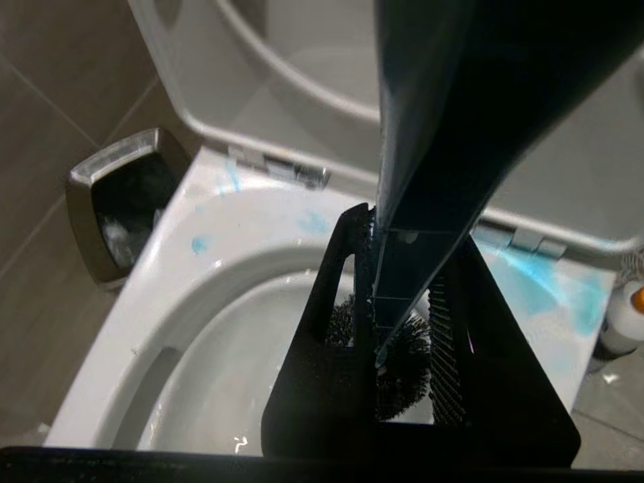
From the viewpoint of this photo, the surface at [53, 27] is 60.8 centimeters away.
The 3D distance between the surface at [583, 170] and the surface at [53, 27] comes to 66.4 centimeters.
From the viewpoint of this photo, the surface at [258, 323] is 48.5 centimeters away.
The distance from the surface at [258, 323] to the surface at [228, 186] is 14.9 centimeters.
